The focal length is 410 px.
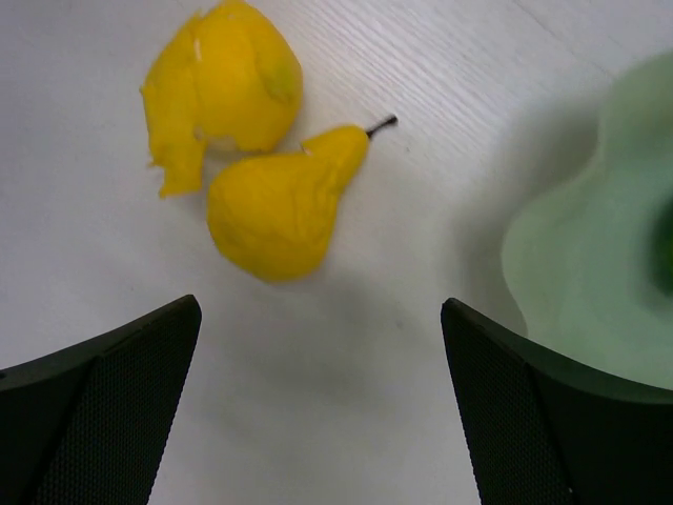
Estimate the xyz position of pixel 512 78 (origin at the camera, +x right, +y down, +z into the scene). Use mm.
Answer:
(88, -91, 205)

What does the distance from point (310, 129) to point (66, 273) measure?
16.1cm

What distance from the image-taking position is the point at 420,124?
0.693 feet

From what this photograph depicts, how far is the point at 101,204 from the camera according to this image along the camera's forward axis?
0.225 metres

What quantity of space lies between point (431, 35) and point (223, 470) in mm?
278

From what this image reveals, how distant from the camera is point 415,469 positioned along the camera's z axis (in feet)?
0.838

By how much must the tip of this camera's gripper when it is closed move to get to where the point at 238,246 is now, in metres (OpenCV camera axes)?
(-0.037, -0.022, 0.031)

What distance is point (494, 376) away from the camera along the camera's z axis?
0.321ft

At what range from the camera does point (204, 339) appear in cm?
24.0

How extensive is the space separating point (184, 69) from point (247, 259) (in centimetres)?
7.9

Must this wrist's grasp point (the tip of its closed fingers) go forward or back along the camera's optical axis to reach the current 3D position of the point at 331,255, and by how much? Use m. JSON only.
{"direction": "forward", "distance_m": 0.078}

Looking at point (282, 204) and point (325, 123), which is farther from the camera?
point (325, 123)

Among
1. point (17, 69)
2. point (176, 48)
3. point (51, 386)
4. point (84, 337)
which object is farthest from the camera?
point (84, 337)

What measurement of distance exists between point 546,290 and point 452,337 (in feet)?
0.403

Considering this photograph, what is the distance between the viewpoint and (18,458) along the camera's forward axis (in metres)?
0.067

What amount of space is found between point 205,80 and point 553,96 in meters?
0.168

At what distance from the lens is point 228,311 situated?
236 mm

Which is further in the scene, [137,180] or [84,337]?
[84,337]

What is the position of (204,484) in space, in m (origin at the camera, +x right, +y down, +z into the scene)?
(-0.085, 0.145, 0.262)

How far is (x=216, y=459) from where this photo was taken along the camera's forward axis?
10.14 inches

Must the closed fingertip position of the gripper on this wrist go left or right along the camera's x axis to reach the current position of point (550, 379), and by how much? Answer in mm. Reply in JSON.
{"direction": "right", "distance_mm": 46}

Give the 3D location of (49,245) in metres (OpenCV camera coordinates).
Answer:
(-0.162, -0.007, 0.230)

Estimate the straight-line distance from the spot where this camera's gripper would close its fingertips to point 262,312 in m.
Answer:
0.095

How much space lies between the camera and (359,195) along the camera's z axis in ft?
0.720

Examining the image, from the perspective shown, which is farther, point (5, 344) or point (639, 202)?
point (5, 344)

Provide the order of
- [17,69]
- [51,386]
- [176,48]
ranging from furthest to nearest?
[17,69], [176,48], [51,386]

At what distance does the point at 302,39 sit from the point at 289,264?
0.114m
